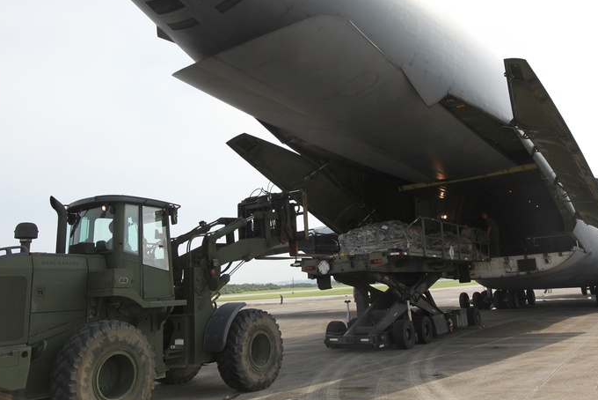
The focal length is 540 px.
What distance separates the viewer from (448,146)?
1002 cm

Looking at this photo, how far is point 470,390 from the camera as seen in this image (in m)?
6.37

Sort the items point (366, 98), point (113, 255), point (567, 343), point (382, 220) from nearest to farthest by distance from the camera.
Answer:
point (113, 255), point (366, 98), point (567, 343), point (382, 220)

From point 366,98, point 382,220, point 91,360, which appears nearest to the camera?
point 91,360

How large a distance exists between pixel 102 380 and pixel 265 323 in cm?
223

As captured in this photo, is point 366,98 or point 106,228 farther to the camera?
point 366,98

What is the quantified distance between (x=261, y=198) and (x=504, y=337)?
6.76m

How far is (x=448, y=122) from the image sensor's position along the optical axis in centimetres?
918

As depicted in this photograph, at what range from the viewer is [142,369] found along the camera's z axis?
5542 millimetres

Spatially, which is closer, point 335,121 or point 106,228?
point 106,228

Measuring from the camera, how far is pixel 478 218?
13.9m

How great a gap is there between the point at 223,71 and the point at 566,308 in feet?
56.9

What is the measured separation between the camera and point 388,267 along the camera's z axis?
1027 centimetres

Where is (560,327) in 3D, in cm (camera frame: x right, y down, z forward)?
(621, 300, 1322)

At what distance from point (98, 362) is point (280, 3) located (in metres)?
4.25

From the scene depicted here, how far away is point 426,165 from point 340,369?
4534mm

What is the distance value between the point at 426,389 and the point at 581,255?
8.23 m

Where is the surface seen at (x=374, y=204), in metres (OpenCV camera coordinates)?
(1.68, 0.10, 12.15)

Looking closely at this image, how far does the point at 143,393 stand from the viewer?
5.53 m

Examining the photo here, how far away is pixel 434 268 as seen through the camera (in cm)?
1169

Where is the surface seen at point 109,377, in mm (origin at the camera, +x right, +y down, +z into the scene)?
(-1899, 1767, 5474)

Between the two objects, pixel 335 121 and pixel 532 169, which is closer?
pixel 335 121

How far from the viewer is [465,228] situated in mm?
12801
